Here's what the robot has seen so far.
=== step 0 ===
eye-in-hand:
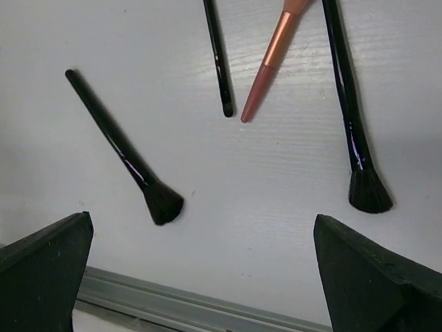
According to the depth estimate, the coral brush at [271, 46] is 11.4 inches from the camera.
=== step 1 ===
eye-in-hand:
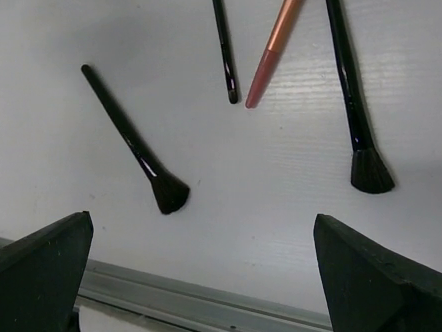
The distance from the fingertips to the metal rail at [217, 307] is 10.9 inches.
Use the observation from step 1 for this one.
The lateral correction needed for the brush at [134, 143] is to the left.
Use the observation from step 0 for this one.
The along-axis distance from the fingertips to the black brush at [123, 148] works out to 7.4 inches.
